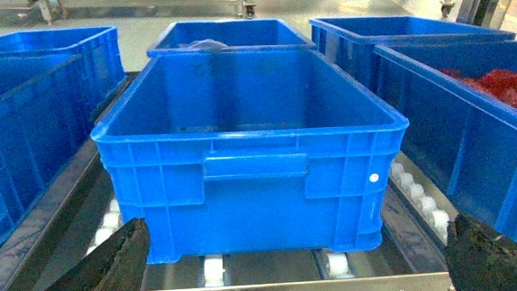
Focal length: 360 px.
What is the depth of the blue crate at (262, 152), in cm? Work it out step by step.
True span ≈ 30.7 cm
Edge pixels: (102, 162), (399, 144)
Apparent span = √((399 − 102)² + (162 − 144)²) = 298 px
Depth = focal length × true span / apparent span = 360 × 30.7 / 298 = 37.1 cm
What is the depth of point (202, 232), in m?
0.416
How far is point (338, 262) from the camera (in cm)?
43.8
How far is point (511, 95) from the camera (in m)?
0.697
